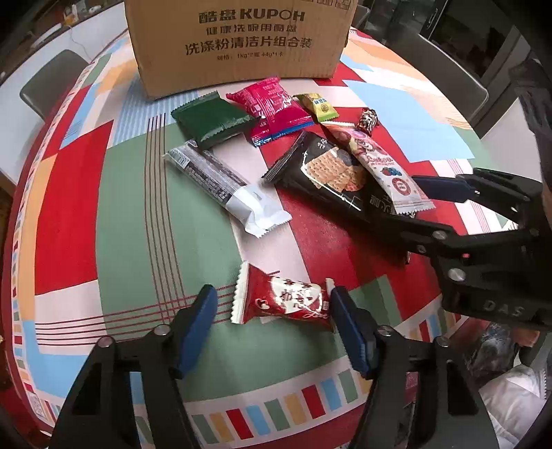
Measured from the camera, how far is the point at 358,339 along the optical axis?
0.236 ft

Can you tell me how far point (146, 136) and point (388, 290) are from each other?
247 millimetres

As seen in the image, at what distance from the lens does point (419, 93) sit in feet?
0.884

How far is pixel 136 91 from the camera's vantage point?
0.625 ft

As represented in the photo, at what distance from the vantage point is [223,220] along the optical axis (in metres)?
0.140

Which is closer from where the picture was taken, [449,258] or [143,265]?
[449,258]

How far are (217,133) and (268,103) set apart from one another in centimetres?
5.1

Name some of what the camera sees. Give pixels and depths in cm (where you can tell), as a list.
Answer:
- small red candy pack (283, 301): 10.7 cm
- cardboard box (238, 41)
- green pack (210, 121): 14.5 cm
- magenta pack (273, 107): 15.3 cm
- grey-white bar (224, 183): 13.2 cm
- patchwork cloth (104, 207): 13.3 cm

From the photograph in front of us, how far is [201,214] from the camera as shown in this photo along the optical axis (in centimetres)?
13.9

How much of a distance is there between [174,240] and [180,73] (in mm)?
177

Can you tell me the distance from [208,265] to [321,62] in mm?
255

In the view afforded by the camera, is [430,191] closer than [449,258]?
No

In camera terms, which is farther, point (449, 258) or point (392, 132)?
point (392, 132)

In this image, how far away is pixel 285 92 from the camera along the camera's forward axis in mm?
154

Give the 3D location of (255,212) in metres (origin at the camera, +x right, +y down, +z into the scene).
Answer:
(-0.011, -0.014, 0.127)

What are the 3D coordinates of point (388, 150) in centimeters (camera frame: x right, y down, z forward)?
(11.8, -8.7, 18.4)

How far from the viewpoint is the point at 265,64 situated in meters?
0.180

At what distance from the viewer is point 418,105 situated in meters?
0.244
